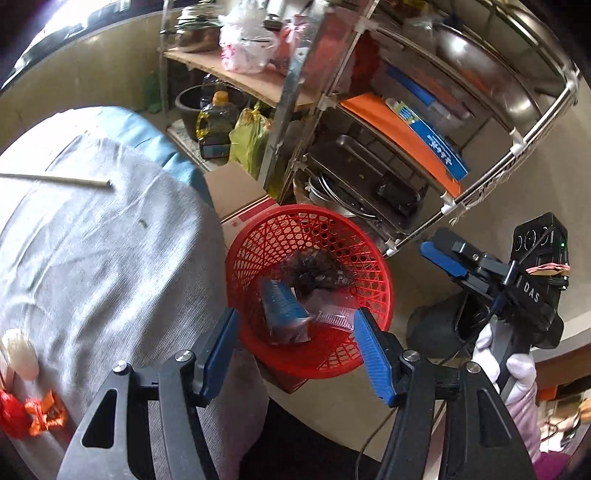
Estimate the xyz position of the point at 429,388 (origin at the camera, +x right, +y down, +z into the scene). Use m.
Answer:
(0.042, 0.042, 0.052)

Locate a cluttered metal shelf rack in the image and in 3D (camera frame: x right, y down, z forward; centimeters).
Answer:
(369,111), at (14.9, -28.2, 36.7)

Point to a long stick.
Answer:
[55,178]

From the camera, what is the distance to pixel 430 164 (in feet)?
1.15

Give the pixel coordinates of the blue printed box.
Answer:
[283,307]

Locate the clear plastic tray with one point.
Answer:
(332,318)

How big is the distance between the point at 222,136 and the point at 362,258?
2.060 ft

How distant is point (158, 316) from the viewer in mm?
165

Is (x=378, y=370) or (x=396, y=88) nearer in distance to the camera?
(x=378, y=370)

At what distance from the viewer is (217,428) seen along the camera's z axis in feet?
0.46

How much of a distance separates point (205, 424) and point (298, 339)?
20.3cm

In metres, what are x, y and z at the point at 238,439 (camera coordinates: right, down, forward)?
(-0.052, 0.170, 0.151)

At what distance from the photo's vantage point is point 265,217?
0.30m

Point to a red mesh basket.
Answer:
[373,266]

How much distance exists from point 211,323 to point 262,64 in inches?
21.50

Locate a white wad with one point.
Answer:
(20, 355)

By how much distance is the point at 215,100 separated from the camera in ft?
1.81

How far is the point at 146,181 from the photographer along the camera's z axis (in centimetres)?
20.4

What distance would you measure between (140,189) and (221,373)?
0.22 meters

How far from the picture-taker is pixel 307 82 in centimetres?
38.7

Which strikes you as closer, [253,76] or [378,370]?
[378,370]

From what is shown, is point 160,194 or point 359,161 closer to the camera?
point 160,194

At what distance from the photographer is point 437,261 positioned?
0.661ft
